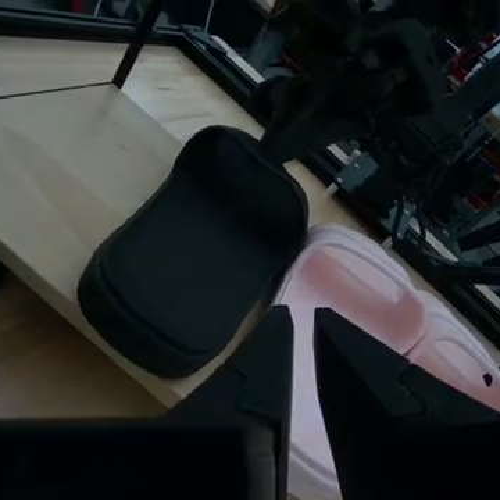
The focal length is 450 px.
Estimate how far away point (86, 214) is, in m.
0.259
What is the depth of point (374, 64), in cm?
29.4
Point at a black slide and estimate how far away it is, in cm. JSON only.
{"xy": [179, 275], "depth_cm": 22.7}
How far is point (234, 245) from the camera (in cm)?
28.1
